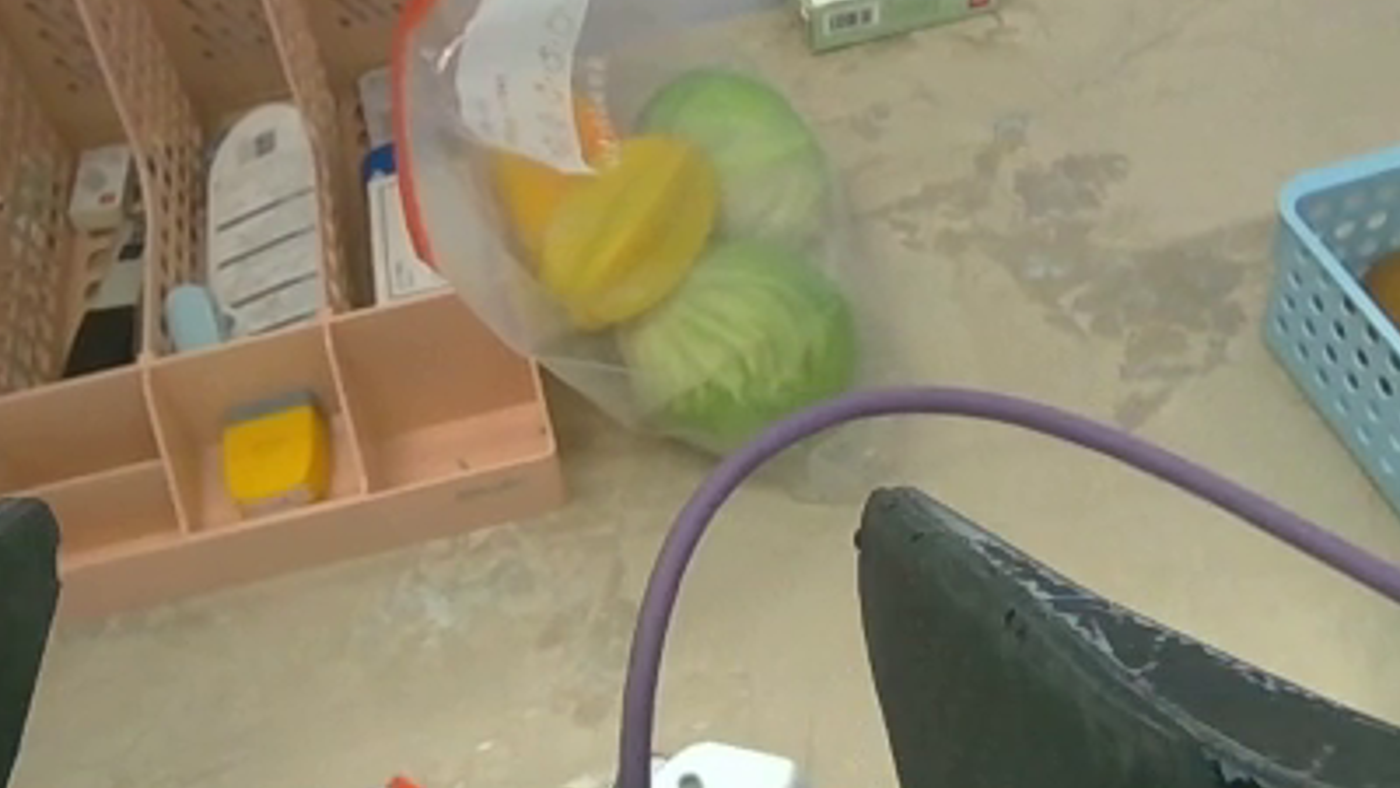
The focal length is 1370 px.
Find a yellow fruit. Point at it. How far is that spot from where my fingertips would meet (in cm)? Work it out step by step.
Where the fingertips would meet: at (453, 522), depth ≈ 14.8 cm
Yellow fruit: at (631, 225), depth ≈ 55.1 cm
Ahead = object depth - fingertip depth = 55.1 - 14.8 = 40.3 cm
Right of the fingertips ≈ 5.0 cm
Down from the fingertips ≈ -5.2 cm
Total distance = sqrt(ahead^2 + right^2 + down^2) = sqrt(40.3^2 + 5.0^2 + (-5.2)^2) = 40.9 cm
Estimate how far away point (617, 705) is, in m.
0.54
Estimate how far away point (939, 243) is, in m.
0.67
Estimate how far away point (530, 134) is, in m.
0.57
